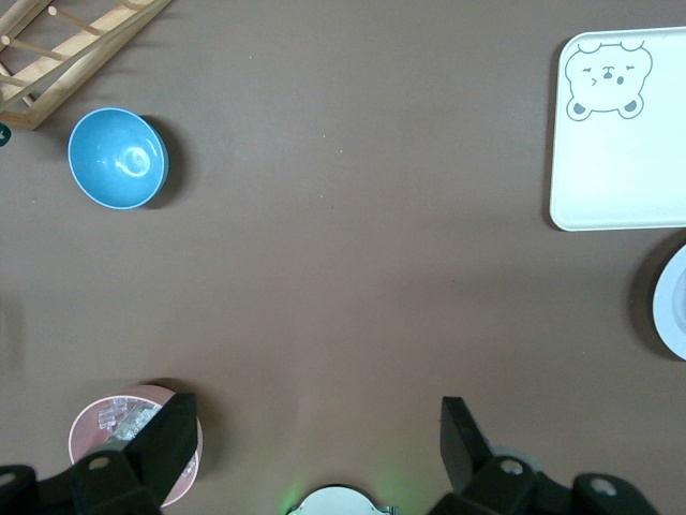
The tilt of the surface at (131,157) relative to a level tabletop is 7 deg.
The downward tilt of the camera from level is 78 deg.
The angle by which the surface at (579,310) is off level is 0 deg.
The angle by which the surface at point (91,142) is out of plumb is 43 deg.
